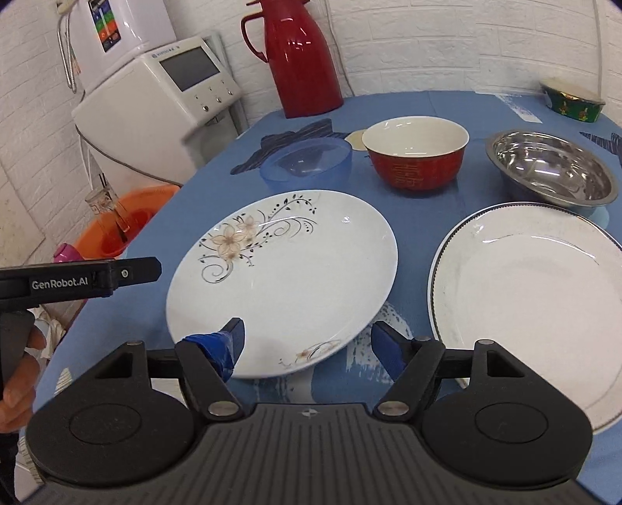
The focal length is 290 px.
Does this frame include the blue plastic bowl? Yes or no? Yes
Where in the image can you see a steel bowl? (552, 171)
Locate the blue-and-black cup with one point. Not visible
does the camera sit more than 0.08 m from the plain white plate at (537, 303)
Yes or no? Yes
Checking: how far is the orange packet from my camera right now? No orange packet in view
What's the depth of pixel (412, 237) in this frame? Approximately 0.235 m
